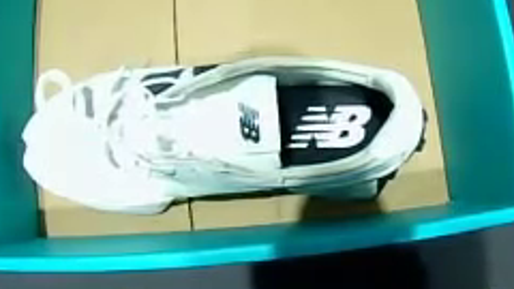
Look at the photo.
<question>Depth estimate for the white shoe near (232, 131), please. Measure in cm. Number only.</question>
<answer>25.7</answer>
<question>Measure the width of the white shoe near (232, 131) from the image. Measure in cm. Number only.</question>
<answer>7.8</answer>
